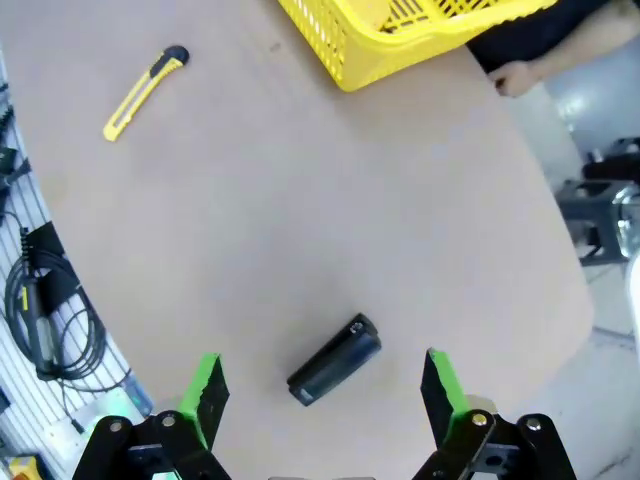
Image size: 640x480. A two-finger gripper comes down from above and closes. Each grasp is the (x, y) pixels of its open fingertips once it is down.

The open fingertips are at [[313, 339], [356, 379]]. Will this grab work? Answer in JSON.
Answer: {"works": true}

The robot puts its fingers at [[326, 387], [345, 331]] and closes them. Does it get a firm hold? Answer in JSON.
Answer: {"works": false, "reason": "too_narrow"}

